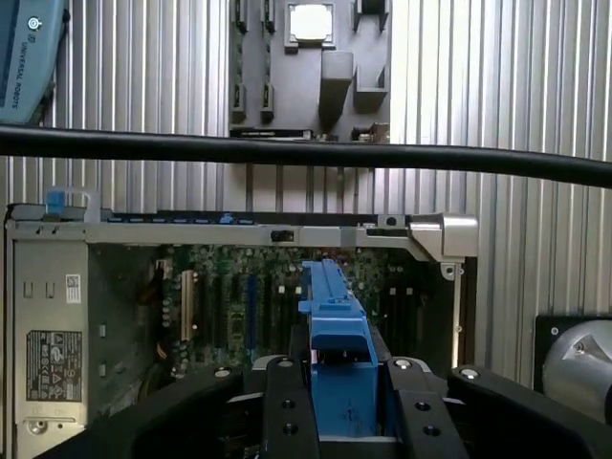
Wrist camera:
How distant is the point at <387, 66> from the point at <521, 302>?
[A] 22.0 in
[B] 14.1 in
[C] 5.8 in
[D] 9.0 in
B
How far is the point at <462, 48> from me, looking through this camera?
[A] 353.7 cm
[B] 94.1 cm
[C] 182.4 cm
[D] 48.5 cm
D
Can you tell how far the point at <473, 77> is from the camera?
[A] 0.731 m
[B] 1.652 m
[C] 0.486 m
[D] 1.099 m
C
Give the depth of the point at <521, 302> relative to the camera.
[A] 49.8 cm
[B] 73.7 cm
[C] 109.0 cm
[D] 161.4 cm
A
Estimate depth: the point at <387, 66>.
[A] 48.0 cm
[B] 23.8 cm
A
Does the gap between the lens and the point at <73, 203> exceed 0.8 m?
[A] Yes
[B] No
B
